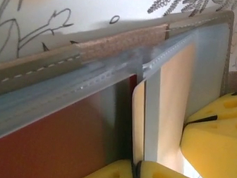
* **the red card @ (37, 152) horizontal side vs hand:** left
